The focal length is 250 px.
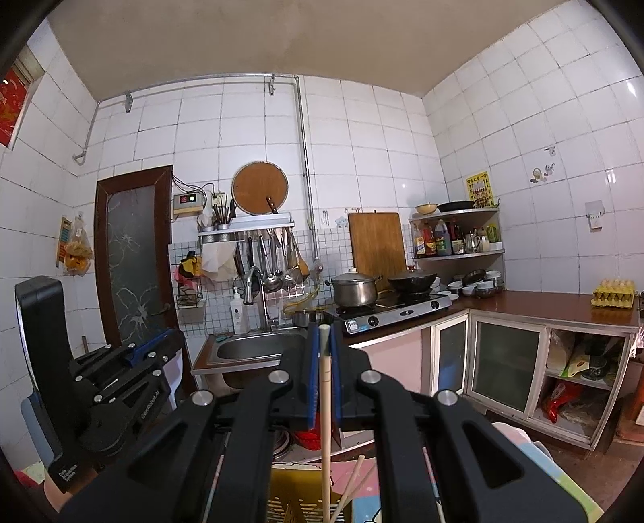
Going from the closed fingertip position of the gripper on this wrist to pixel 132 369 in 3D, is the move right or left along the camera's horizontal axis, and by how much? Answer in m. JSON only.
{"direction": "left", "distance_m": 0.138}

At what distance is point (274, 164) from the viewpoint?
1.553 meters

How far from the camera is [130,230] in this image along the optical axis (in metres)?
1.283

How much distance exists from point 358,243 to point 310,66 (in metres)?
1.510

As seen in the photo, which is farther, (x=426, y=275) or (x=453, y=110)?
(x=453, y=110)

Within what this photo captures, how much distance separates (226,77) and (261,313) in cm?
183.7

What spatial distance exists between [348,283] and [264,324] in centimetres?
59.6

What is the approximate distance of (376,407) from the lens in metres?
0.066

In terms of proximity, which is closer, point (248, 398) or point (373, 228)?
point (248, 398)

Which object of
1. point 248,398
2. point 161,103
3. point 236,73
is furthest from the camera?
point 236,73

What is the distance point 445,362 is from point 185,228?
180.5 cm

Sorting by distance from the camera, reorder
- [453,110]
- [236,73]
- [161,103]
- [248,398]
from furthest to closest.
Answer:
[453,110]
[236,73]
[161,103]
[248,398]

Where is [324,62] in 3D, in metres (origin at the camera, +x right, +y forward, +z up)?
(0.016, 1.511, 1.619)

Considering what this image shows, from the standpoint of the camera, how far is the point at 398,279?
1424 millimetres

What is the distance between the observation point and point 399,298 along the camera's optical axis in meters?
1.473

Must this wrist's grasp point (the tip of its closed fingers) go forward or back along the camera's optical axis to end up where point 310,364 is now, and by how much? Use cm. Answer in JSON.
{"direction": "back", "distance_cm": 4.2}

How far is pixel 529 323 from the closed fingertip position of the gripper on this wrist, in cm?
131.4

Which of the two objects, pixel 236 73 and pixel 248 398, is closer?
pixel 248 398

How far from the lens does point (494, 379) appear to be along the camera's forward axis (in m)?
1.114

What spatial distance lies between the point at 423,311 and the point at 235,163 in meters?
1.494

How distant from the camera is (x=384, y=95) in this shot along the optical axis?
1.901 metres

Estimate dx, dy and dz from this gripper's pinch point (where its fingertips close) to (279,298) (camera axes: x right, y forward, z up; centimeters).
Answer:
(-27.1, 138.7, -17.5)

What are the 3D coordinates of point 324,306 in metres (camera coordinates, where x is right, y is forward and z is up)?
(0.010, 1.570, -0.271)

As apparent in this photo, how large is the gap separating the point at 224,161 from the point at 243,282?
2.684 ft

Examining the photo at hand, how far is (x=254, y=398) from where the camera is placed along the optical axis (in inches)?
2.59

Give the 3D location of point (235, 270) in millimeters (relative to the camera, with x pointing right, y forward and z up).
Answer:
(-513, 1403, -37)

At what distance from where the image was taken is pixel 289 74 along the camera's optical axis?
160.1 cm
